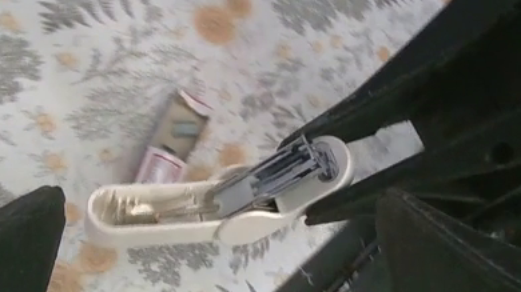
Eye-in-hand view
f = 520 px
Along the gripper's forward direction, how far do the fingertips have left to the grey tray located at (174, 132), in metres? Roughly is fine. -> 0.21 m.
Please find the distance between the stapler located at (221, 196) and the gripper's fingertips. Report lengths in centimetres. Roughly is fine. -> I'd put it at 8 cm.
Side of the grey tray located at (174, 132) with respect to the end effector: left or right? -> Left, judging by the image.
